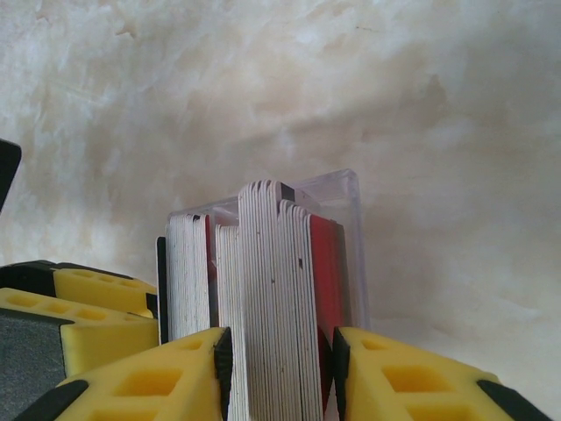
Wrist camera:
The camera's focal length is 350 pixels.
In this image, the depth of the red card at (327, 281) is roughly 105 millimetres.
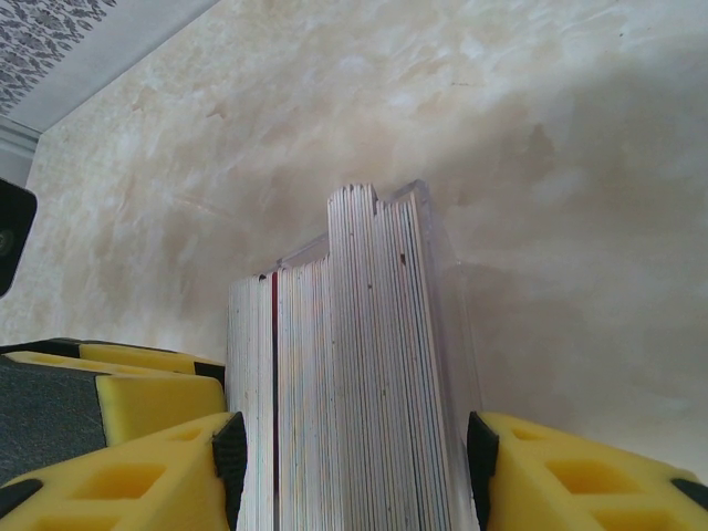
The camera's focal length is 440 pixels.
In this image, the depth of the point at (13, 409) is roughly 112 millimetres.
